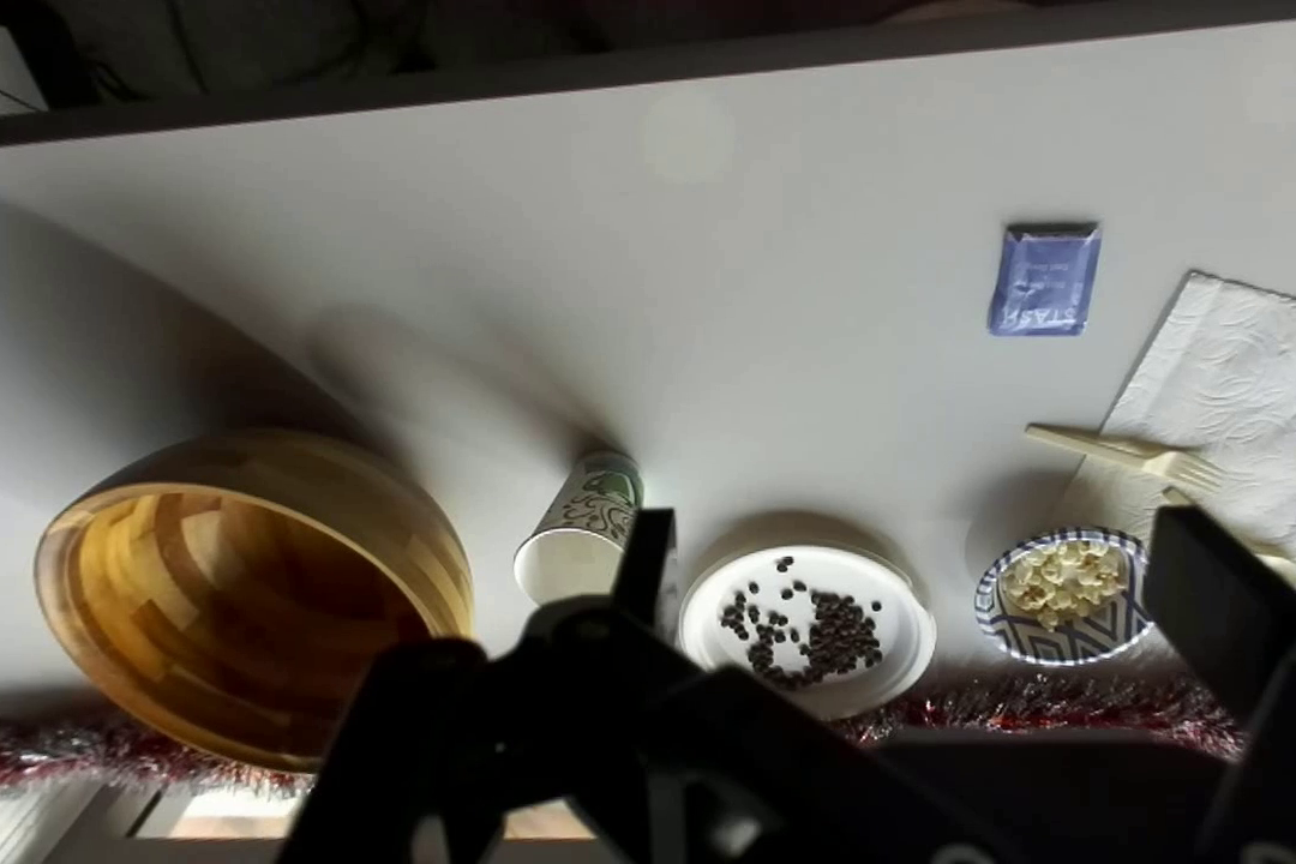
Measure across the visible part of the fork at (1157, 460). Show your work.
Physical size ≈ 13.5 cm
Edge pixels: (1054, 427), (1222, 481)
Size in the image = sqrt((1222 - 1054)^2 + (481 - 427)^2) = 176 px
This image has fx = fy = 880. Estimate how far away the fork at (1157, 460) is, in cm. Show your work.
Depth = focal length * physical size / size in the image = 880 * 13.5 / 176 = 67.5 cm
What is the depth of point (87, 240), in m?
0.620
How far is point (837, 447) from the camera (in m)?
0.675
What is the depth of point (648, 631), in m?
0.118
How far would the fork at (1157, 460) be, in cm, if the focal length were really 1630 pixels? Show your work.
Depth = focal length * physical size / size in the image = 1630 * 13.5 / 176 = 125.0 cm
